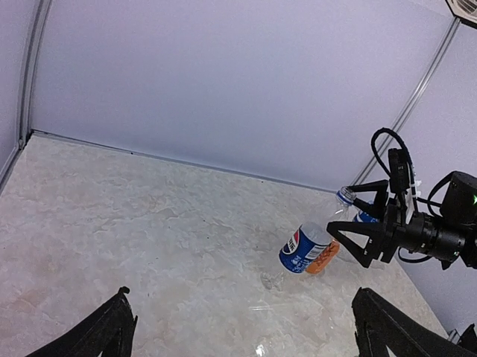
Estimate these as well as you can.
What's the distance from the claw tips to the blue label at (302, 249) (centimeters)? 34.9
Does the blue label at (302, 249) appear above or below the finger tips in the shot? above
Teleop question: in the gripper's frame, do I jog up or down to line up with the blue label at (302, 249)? down
